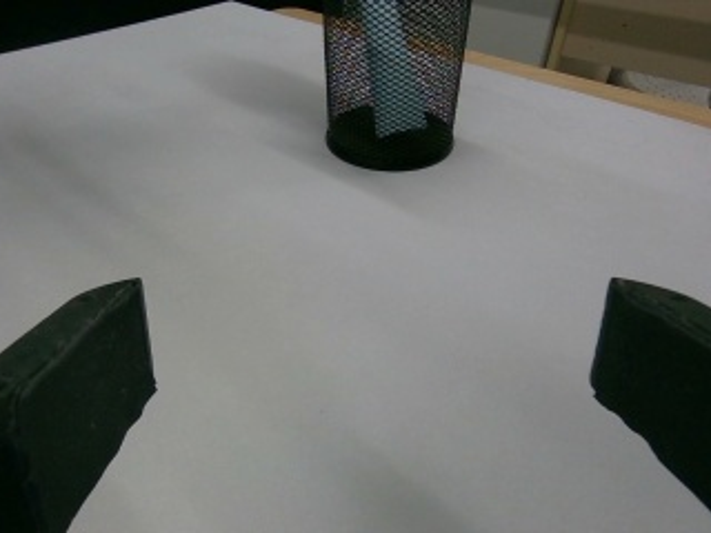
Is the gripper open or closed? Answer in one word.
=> Open
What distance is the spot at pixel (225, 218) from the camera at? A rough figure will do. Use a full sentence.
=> The z-distance from the camera to the spot at pixel (225, 218) is 251 millimetres.
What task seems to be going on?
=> The gripper seems to be over a white table near a mesh holder, but the exact task isn't clear.
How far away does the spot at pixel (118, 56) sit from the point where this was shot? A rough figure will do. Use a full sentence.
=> The camera depth at the spot at pixel (118, 56) is 443 millimetres.
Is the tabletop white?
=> Yes, the tabletop has a white or pale grey surface.
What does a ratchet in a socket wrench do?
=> It lets the handle swing back without turning the fastener the other way.
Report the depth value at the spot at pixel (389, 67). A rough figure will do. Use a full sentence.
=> The spot at pixel (389, 67) appears at a camera distance of 253 millimetres.
